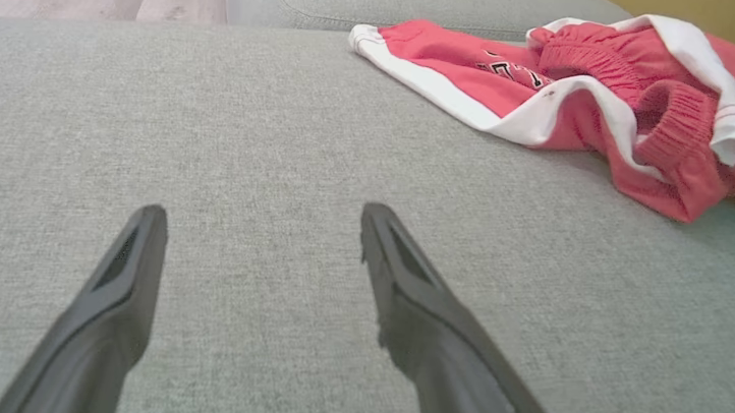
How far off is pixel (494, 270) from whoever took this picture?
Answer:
Pixel (494, 270) is at a depth of 21.0 cm.
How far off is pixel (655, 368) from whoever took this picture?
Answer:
Pixel (655, 368) is at a depth of 19.5 cm.
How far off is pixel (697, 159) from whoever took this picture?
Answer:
Pixel (697, 159) is at a depth of 24.5 cm.
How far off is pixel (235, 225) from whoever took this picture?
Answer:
Pixel (235, 225) is at a depth of 19.4 cm.
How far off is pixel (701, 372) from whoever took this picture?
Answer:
Pixel (701, 372) is at a depth of 19.9 cm.
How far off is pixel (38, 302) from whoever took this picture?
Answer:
Pixel (38, 302) is at a depth of 14.8 cm.
